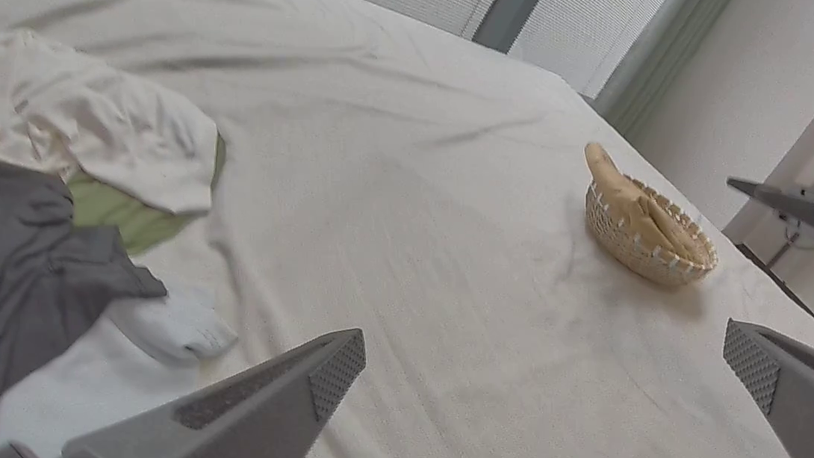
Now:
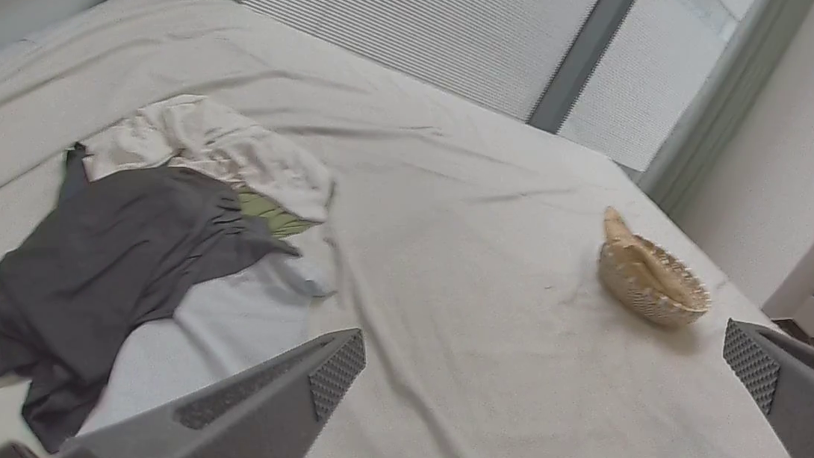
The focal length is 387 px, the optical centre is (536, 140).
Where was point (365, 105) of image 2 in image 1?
[273, 24]
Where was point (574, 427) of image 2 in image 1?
out of view
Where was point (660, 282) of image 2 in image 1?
[669, 238]
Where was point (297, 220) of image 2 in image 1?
[165, 217]
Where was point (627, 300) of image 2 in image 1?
[630, 261]
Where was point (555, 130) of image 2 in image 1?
[506, 50]
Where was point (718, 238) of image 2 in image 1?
[676, 159]
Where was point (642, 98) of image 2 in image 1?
[600, 14]
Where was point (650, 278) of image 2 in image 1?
[660, 234]
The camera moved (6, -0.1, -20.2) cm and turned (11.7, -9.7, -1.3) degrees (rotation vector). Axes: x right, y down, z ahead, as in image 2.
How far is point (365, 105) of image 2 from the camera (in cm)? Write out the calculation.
Match in image 1: (273, 24)
Lens distortion: too large to triangulate
Estimated depth ≈ 91.6 cm
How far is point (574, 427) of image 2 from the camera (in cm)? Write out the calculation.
Match in image 1: out of view, so can't triangulate
Estimated depth ≈ 41.8 cm
